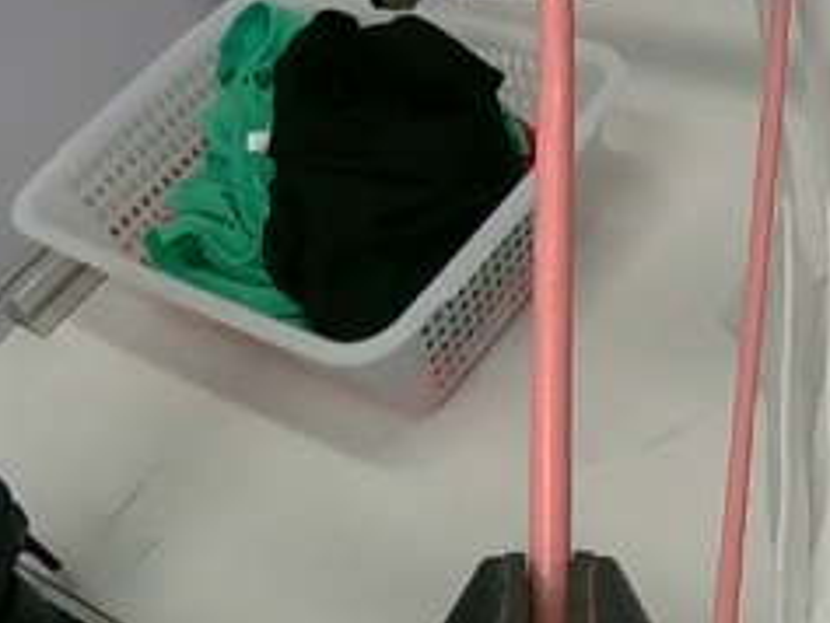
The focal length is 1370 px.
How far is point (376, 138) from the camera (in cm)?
75.6
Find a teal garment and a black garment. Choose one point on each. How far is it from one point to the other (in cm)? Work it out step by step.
Teal garment: pixel (211, 246), depth ≈ 80.3 cm
Black garment: pixel (390, 141), depth ≈ 75.5 cm
Offset across the image ≈ 12.2 cm
Depth offset = 80.3 − 75.5 = 4.8 cm
Straight-line distance = √(offset across the image² + depth offset²) = √(12.2² + 4.8²) = 13.1 cm
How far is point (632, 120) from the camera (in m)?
0.933
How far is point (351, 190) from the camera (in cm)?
74.5
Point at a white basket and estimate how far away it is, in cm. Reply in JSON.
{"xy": [92, 201], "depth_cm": 91.5}
